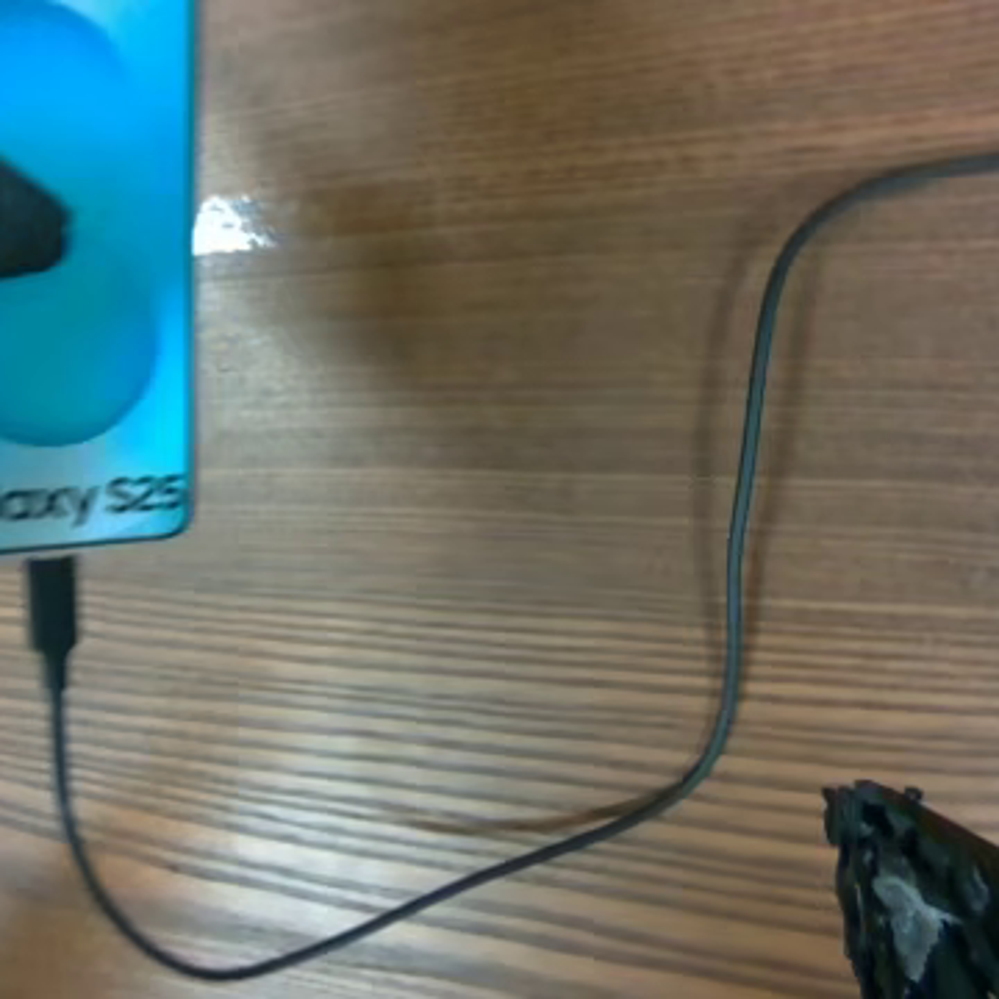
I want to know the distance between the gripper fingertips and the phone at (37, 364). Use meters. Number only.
0.147
